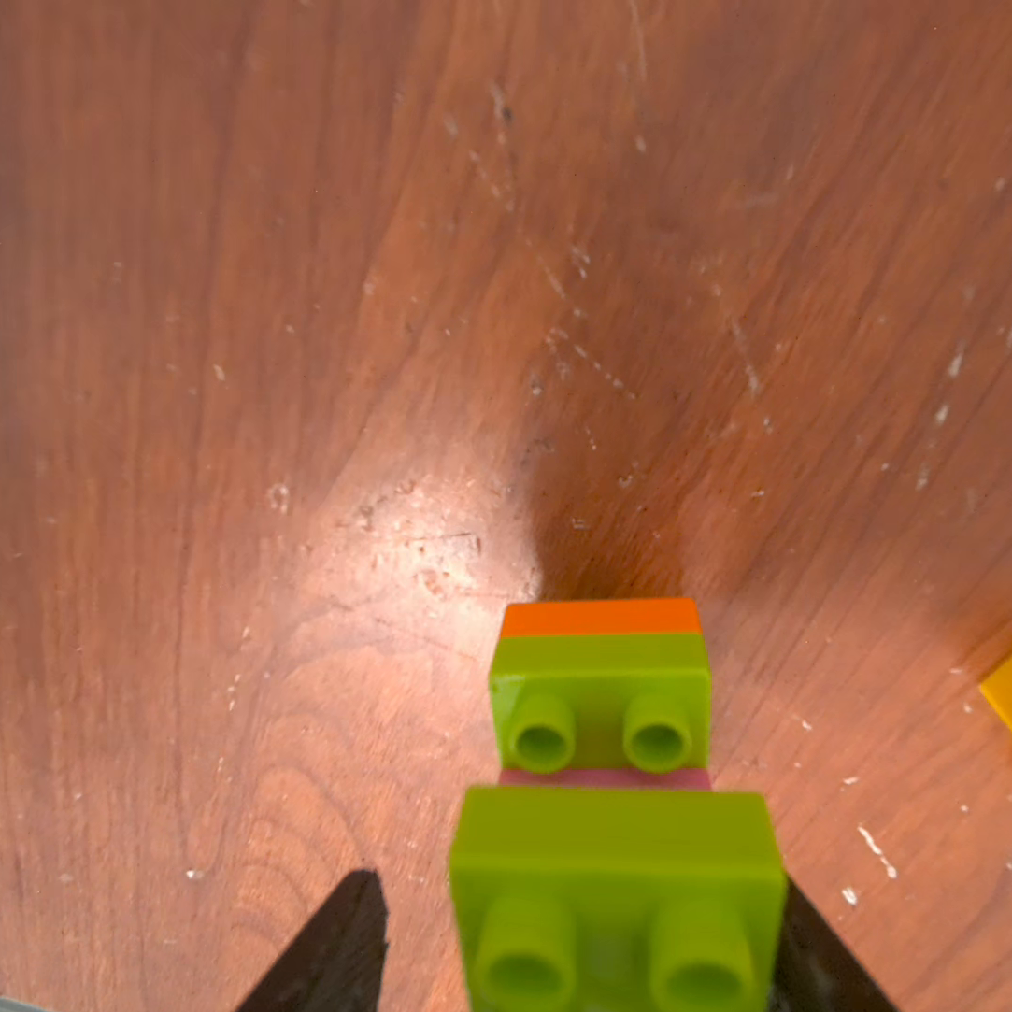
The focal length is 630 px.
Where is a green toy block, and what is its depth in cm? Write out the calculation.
Pixel: (596, 698)
Opposite edges: (493, 706), (709, 702)
Span in the image = sqrt((709 - 493)^2 + (706 - 702)^2) = 216 px
True span: about 3.4 cm
Depth = focal length * true span / span in the image = 630 * 3.4 / 216 = 9.9 cm
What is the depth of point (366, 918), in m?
0.082
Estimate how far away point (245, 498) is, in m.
0.123
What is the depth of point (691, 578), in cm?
12.3
